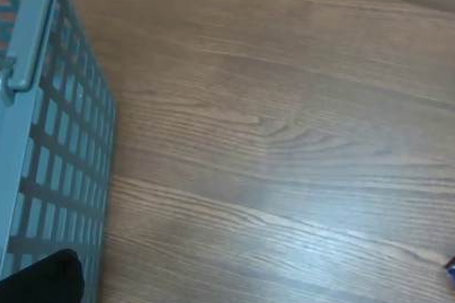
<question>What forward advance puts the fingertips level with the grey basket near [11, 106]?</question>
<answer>125 millimetres.</answer>
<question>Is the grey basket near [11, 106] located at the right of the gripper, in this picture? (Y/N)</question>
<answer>N.</answer>
